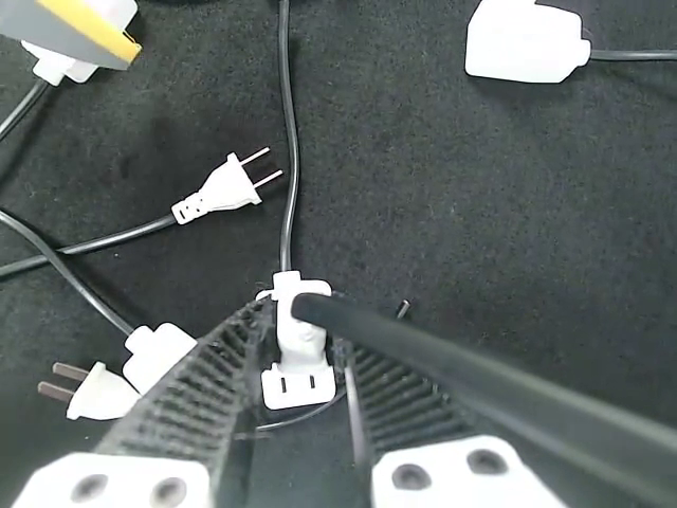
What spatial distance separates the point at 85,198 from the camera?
0.740 ft

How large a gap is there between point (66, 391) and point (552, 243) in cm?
22.4

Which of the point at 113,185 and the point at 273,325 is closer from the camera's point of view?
the point at 273,325

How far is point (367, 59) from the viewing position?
23.8 cm

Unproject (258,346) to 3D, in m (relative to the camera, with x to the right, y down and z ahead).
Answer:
(-0.017, 0.023, 0.111)

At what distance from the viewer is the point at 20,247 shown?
222 millimetres

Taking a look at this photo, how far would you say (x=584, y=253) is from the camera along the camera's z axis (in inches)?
8.86

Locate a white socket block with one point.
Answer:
[291, 383]

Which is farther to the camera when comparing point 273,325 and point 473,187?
point 473,187

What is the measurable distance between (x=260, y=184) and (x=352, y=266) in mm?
57

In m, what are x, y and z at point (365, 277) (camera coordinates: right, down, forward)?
(0.015, 0.014, 0.222)

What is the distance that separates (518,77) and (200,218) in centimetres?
16.7

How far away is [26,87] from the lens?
0.766ft

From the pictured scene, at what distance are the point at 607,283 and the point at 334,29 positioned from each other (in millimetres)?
178

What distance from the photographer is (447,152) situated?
0.23 m

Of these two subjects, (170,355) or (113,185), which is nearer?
(170,355)

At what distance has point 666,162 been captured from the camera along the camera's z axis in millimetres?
232

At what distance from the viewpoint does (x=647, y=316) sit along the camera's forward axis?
22.1 cm
